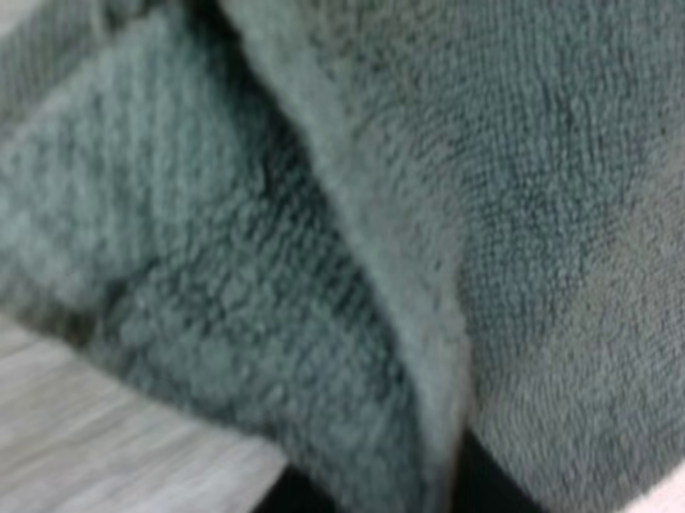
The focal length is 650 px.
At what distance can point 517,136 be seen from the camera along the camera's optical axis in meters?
0.12

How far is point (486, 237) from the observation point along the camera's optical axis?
126mm

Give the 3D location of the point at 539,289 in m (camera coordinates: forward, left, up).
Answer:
(0.131, -0.037, -0.004)

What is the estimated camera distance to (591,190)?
127 millimetres

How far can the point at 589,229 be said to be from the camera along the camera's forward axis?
5.11 inches

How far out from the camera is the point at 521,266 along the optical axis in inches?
5.06

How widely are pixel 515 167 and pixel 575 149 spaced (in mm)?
12

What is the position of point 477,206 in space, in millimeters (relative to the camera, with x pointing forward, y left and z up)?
(124, -23, 12)

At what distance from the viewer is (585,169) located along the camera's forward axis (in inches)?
4.96

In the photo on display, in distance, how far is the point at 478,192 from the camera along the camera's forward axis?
12.3cm

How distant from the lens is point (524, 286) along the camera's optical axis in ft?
0.43

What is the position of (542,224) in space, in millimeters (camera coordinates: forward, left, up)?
(127, -36, 8)

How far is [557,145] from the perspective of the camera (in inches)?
4.85
